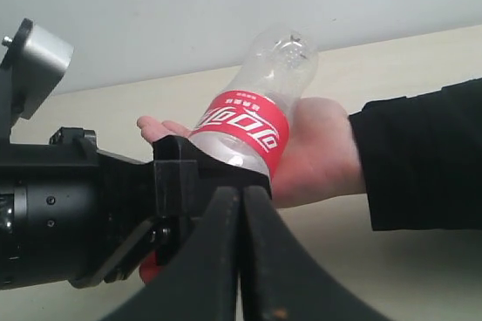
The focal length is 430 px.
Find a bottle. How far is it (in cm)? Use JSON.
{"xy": [241, 129], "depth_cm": 22.0}
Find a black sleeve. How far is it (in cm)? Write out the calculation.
Location: (439, 150)
Opposite edges: (434, 92), (434, 228)
Apparent size = 228 - 92 = 136 px
Physical size ≈ 8.7 cm
Distance = focal length × physical size / apparent size = 430 × 8.7 / 136 = 27.5 cm
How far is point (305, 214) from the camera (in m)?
0.400
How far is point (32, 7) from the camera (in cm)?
76.1
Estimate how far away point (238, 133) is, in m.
0.218
